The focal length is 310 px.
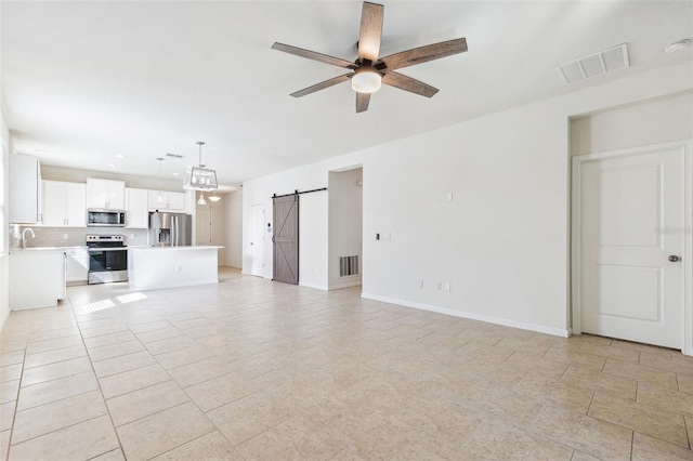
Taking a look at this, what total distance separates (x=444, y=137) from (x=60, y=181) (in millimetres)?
8735

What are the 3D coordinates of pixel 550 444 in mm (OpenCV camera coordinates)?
(1195, 1252, 1792)

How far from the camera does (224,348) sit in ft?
10.5

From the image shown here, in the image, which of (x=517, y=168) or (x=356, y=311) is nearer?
(x=517, y=168)

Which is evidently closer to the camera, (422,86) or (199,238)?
(422,86)

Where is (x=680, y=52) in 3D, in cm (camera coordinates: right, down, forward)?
(301, -160, 275)

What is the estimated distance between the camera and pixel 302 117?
425 centimetres

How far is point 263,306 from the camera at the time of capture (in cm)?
507

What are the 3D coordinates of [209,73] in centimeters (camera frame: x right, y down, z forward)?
(-137, -158, 306)

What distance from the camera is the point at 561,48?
8.76ft

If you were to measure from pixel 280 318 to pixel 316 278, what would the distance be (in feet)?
8.13

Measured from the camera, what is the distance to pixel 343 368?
9.07 feet

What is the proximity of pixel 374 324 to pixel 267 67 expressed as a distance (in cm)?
326

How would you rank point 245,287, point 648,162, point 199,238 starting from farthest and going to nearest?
point 199,238 > point 245,287 > point 648,162

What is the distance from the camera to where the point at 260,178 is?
8617 mm

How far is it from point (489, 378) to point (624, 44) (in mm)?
3078

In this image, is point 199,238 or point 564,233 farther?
point 199,238

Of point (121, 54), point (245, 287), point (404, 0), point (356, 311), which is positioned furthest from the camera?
point (245, 287)

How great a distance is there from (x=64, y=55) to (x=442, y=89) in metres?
3.68

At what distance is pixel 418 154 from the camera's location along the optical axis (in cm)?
500

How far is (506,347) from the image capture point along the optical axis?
326 cm

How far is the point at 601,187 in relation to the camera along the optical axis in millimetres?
3607

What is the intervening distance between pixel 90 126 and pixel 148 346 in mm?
3513
